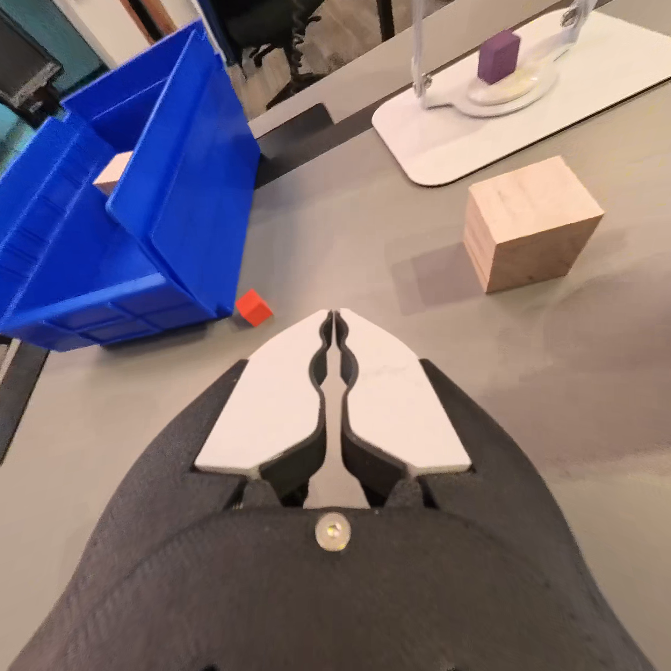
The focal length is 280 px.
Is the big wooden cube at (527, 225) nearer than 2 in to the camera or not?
No.
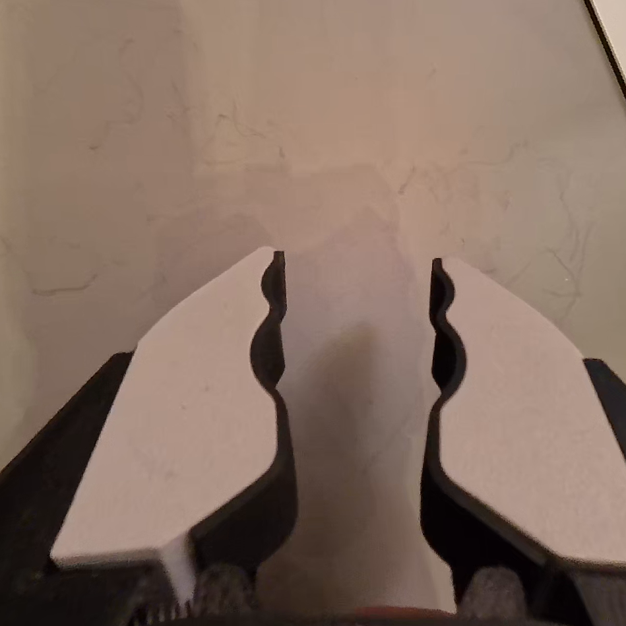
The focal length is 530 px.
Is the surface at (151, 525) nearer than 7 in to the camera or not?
Yes.
